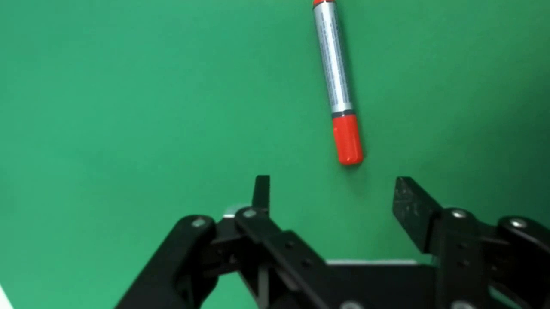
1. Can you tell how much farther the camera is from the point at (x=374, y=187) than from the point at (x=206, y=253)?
5.3 inches
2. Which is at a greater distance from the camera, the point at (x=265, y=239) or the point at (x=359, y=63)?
The point at (x=359, y=63)
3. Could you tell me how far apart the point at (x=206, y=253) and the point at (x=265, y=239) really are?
1.0 inches
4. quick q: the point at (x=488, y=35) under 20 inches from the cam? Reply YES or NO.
YES
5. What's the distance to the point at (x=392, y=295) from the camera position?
3.3 inches
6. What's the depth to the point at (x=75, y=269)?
15.7 inches
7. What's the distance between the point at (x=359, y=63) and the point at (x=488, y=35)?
3.3 inches
